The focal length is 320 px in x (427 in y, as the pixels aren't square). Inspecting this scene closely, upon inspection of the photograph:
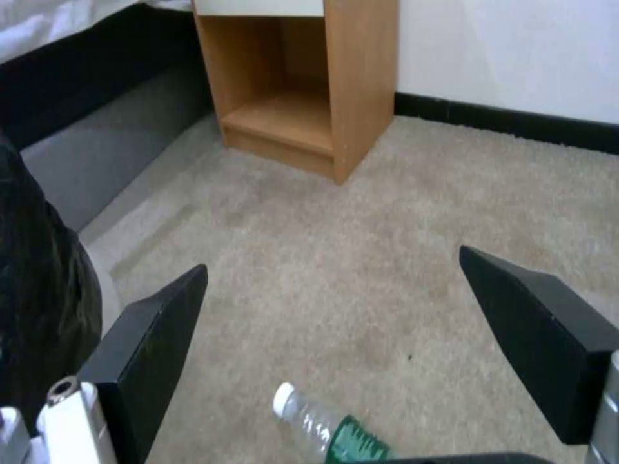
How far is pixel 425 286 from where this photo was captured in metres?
0.521

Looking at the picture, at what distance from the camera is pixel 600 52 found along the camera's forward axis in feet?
2.040

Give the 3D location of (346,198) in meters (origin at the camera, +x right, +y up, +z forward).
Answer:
(0.083, 0.050, 0.699)

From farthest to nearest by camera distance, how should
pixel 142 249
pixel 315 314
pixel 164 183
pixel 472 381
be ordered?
pixel 164 183 → pixel 142 249 → pixel 315 314 → pixel 472 381

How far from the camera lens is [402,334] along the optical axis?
0.471 meters

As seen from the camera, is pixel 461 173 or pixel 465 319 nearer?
pixel 465 319

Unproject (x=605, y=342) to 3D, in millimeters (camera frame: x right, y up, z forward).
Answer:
(68, -20, 73)

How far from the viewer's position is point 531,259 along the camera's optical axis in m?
0.526

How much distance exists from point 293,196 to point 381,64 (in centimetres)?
32.7

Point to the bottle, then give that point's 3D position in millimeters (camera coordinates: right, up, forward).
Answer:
[322,428], at (16, -174, 368)

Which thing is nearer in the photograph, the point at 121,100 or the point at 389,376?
the point at 389,376

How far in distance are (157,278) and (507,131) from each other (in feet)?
2.733

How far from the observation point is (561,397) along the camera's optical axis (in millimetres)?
80

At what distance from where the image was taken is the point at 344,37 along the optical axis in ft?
2.055

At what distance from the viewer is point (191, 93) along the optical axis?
41.43 inches

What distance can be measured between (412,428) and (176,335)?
367mm

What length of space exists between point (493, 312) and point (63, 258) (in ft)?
0.987

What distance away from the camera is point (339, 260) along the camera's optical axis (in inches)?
23.05
